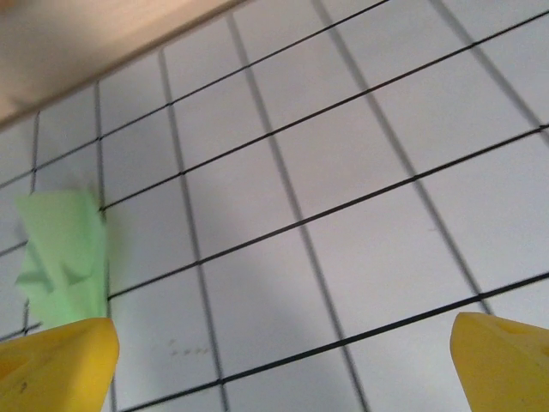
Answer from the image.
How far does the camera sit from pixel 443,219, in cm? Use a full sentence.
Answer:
The range from the camera to pixel 443,219 is 25.7 cm.
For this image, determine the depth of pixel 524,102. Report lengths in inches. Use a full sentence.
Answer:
Looking through the camera, pixel 524,102 is about 10.7 in away.
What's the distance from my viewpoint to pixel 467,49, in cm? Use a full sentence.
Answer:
Pixel 467,49 lies at roughly 30.9 cm from the camera.
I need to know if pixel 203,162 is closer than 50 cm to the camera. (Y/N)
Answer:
Y
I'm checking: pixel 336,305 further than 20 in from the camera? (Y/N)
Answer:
N
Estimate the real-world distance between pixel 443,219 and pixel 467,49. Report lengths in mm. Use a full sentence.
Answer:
Measured point to point, pixel 443,219 and pixel 467,49 are 170 mm apart.
